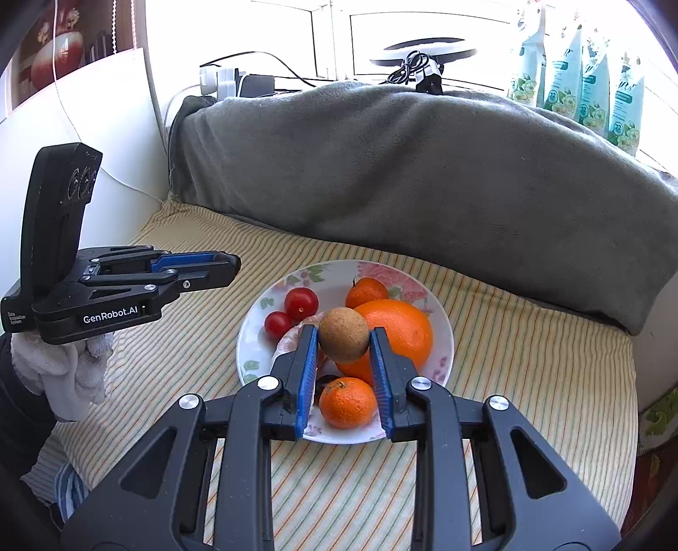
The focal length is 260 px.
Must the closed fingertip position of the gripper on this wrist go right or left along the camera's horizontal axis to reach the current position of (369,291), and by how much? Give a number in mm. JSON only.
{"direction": "right", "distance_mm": 23}

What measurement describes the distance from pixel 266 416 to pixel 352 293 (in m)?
0.17

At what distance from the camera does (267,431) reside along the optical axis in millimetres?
62

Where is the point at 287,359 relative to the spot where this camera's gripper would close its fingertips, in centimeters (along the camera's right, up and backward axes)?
(-2.1, 0.2, 3.7)

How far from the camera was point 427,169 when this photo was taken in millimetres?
221

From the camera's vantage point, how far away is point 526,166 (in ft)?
0.56

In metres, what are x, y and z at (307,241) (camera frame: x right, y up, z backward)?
(-0.043, 0.034, -0.333)

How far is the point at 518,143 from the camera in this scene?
0.16 m

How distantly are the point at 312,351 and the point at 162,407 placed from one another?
20.3 cm

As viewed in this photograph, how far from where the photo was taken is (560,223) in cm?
17.6

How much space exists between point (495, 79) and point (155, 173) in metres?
1.07

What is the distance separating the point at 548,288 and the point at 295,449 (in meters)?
0.29

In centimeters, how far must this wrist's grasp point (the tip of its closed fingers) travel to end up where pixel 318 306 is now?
10.5

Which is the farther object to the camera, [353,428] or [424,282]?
[424,282]

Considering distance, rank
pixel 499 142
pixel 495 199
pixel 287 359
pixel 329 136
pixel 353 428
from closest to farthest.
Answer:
pixel 287 359
pixel 353 428
pixel 499 142
pixel 495 199
pixel 329 136

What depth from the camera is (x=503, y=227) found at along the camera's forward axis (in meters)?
0.22

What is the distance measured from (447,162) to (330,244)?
0.17 m

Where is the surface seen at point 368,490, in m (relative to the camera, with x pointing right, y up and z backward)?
(0.019, -0.156, -0.132)

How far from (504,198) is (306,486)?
287mm

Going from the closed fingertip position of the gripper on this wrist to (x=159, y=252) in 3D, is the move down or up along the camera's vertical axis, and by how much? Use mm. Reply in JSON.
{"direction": "up", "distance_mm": 48}

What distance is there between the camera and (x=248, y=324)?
0.719 feet

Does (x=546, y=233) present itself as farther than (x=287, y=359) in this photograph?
Yes

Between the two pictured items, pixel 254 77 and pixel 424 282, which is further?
pixel 254 77

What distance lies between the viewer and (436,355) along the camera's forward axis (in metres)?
0.19

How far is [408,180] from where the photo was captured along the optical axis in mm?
237

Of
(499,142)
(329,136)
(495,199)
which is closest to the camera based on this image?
(499,142)

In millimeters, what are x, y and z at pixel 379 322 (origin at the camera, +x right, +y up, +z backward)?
(26, -37, -173)
